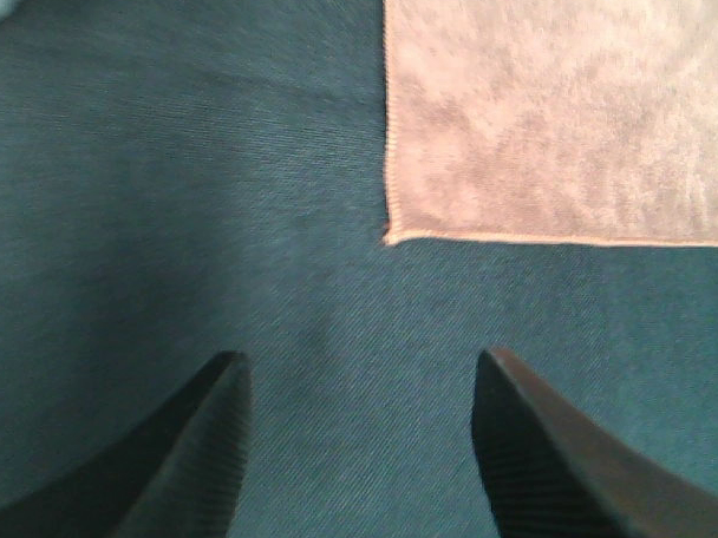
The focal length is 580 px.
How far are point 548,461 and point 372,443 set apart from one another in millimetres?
187

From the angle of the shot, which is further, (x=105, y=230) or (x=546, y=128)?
(x=546, y=128)

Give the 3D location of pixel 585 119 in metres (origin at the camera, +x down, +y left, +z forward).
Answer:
(-0.086, -0.130, 0.333)

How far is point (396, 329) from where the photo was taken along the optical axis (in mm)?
271

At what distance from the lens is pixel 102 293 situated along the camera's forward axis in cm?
21.8

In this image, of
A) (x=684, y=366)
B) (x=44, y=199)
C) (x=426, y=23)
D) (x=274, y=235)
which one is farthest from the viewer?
(x=684, y=366)

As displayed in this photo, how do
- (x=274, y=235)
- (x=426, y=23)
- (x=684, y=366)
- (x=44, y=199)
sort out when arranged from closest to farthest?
(x=44, y=199) → (x=274, y=235) → (x=426, y=23) → (x=684, y=366)

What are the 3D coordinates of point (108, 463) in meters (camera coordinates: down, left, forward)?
(0.025, 0.033, 0.078)

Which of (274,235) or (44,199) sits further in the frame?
(274,235)

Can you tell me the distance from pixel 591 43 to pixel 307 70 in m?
0.18

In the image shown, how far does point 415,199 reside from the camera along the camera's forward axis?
0.28 m

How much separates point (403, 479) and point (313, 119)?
167 millimetres

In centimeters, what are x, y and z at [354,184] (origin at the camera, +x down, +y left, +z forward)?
(-3.9, 0.2, 26.6)

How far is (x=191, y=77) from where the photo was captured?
0.24 metres

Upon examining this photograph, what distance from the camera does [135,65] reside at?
0.742 ft

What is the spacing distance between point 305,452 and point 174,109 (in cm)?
15.1

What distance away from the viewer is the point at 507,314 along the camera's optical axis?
0.30 metres

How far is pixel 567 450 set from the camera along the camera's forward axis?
82 mm

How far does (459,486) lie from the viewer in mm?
282

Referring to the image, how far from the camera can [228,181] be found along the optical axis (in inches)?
9.45

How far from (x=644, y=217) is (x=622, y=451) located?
30.6cm

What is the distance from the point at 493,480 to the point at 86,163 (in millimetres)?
183

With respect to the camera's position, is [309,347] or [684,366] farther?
[684,366]
